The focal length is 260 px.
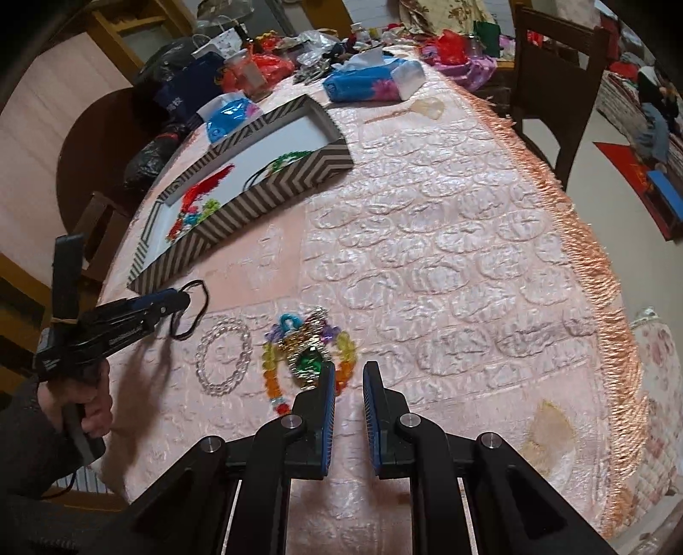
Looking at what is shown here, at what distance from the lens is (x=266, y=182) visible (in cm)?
22.5

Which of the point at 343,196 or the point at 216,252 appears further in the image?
the point at 216,252

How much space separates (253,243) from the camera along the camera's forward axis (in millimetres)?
243

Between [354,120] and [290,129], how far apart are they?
4.41 inches

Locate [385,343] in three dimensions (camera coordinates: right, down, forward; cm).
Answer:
(2.5, 2.5, 15.6)

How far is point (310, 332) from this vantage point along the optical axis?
17.2 centimetres

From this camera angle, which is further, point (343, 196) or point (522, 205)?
point (343, 196)

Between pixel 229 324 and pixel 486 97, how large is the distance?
0.43 metres

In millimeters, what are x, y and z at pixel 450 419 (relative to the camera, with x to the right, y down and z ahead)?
(58, 63, 124)

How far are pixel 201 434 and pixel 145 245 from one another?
314mm

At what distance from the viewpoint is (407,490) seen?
11.4 centimetres

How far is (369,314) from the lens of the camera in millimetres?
168

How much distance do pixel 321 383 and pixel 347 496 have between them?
81mm

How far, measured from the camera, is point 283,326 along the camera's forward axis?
7.07 inches

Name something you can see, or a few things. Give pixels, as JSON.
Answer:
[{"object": "clear crystal-bead ring", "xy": [222, 357]}]

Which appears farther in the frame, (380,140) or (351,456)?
(380,140)

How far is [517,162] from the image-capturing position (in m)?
0.17

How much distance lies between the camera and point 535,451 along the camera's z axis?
97mm
